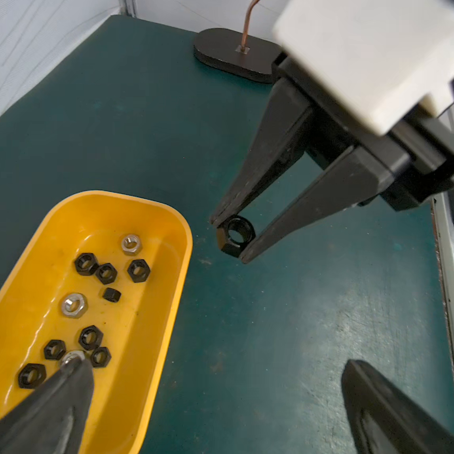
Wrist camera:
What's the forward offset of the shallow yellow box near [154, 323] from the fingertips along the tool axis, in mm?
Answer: 159
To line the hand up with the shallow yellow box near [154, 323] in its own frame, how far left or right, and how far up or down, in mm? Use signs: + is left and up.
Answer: [71, -141]
